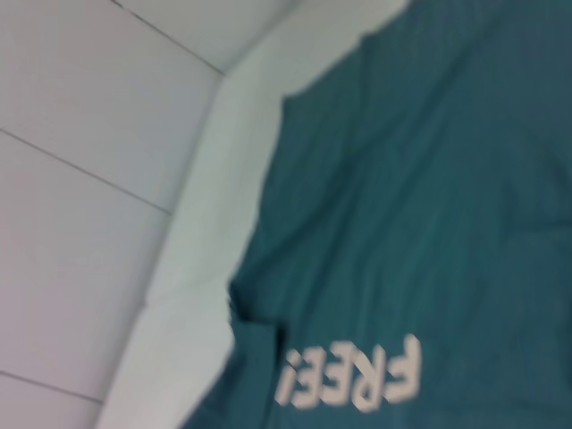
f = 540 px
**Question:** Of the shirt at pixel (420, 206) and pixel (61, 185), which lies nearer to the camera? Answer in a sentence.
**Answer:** The shirt at pixel (420, 206) is closer to the camera.

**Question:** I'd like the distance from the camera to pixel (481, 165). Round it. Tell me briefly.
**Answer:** Roughly 44 centimetres.

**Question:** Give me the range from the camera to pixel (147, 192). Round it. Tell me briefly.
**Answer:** About 110 centimetres.

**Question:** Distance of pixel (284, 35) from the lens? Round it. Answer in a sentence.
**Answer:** Pixel (284, 35) sits about 105 centimetres away.

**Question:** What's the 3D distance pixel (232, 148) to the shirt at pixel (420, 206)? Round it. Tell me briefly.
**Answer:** 57 centimetres

